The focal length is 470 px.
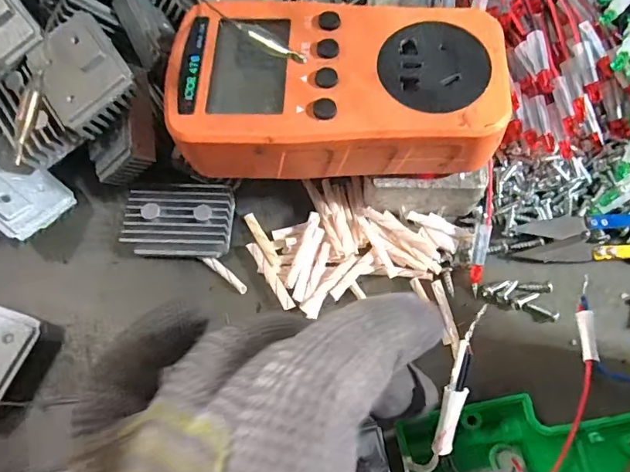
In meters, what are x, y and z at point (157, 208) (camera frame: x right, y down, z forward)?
(-0.070, -0.012, 0.217)

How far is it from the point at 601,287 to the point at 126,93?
8.82 inches

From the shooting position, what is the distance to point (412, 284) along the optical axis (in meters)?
0.21

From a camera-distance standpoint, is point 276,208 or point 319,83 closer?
point 319,83

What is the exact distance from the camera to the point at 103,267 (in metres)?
0.22

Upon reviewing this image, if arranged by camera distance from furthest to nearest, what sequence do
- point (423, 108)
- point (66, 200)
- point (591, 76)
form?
point (66, 200) > point (591, 76) > point (423, 108)

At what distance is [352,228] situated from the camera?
21.8 cm

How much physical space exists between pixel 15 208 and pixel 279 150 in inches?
4.69

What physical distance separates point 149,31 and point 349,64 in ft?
0.32

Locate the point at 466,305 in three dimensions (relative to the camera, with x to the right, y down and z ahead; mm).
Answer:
(69, 32, 210)

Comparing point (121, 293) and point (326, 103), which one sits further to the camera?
point (121, 293)

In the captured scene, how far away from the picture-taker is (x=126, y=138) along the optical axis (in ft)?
0.66

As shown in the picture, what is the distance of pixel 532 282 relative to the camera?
0.688 ft

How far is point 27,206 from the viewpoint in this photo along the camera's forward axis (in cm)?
21.1

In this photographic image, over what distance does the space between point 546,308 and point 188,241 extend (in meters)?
0.17

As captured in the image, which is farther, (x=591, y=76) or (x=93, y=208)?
(x=93, y=208)

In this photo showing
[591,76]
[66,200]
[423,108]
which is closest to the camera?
[423,108]

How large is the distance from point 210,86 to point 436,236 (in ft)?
0.38

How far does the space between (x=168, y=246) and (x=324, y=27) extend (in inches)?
4.59

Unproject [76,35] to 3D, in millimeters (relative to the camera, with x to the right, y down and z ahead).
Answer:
(-94, -80, 195)

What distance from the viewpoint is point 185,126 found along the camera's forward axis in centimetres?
17.4

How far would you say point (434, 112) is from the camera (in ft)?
0.55

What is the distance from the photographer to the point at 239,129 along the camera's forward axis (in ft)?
0.56
